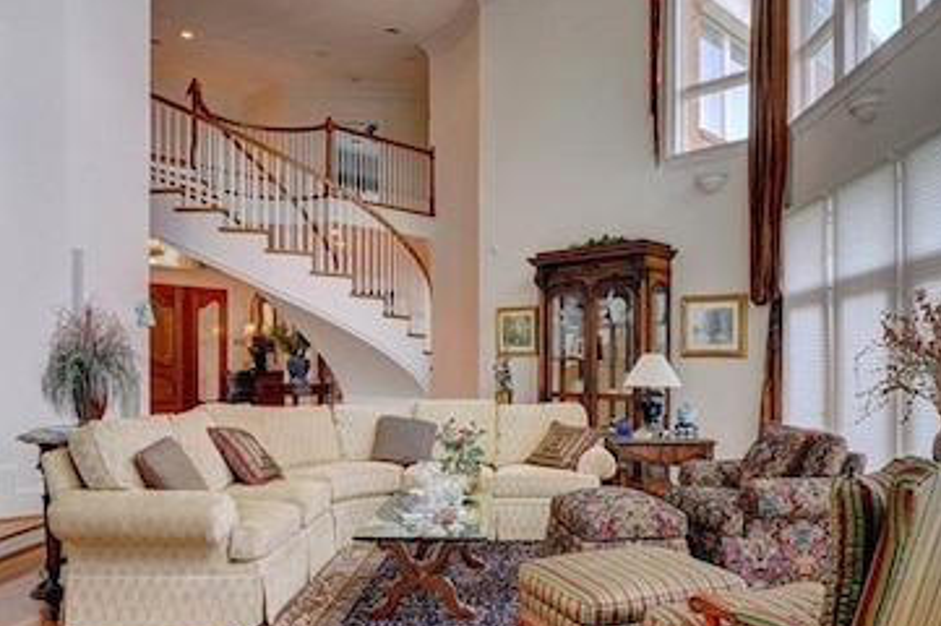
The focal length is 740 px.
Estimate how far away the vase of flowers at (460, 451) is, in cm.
430.9
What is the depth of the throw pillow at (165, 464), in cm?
381.4
